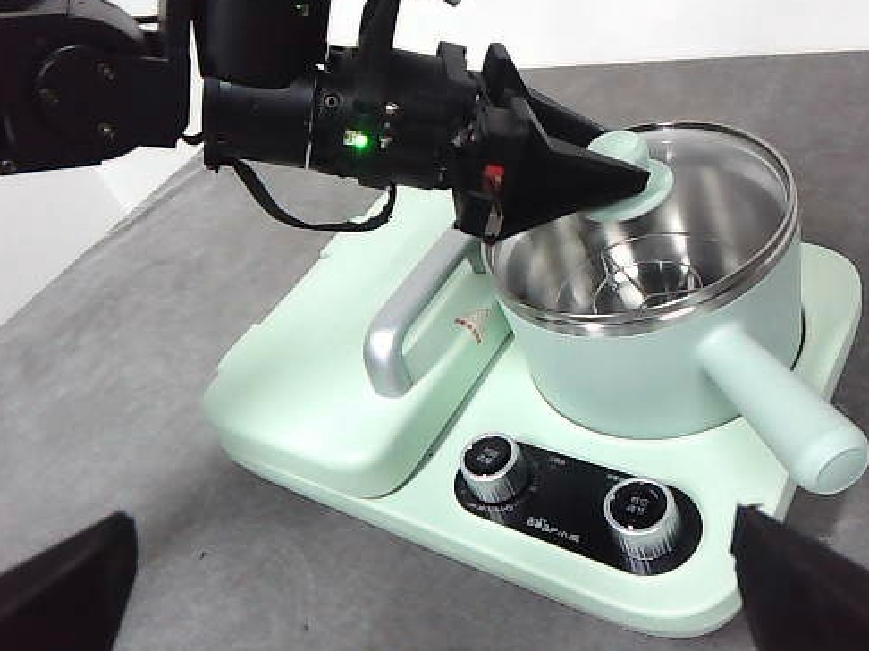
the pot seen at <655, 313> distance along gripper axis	24 cm
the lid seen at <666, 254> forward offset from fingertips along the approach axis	31 cm
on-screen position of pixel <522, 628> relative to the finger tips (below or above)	Below
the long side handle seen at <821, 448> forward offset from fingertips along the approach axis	17 cm
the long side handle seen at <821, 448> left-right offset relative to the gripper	Right 15 cm
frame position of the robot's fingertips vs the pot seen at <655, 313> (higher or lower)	Lower
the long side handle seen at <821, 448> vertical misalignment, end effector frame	Down 8 cm
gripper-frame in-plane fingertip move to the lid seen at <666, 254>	Right 12 cm; down 4 cm
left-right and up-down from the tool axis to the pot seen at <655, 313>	Right 10 cm; down 5 cm
